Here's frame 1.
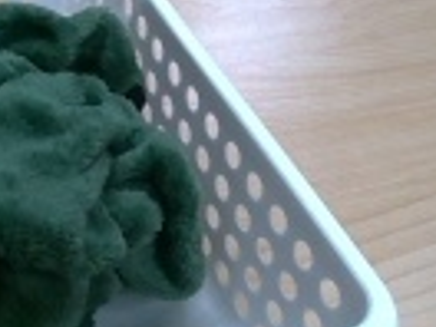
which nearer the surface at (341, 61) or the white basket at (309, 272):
the white basket at (309, 272)
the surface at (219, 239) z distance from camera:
0.249 m
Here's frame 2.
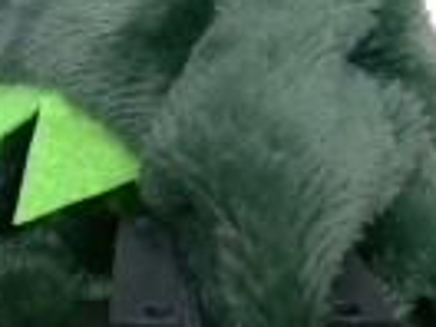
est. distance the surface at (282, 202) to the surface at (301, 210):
0.002 m
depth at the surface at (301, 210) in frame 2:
0.082 m
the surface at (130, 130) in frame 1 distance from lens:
0.216 m
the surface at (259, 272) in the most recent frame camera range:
0.081 m
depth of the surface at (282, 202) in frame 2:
0.082 m
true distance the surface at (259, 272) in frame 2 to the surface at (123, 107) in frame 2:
0.037 m
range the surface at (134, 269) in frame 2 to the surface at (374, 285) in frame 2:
0.029 m
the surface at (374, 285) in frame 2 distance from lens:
0.087 m
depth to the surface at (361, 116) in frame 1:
0.351 m
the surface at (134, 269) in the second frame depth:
0.087 m
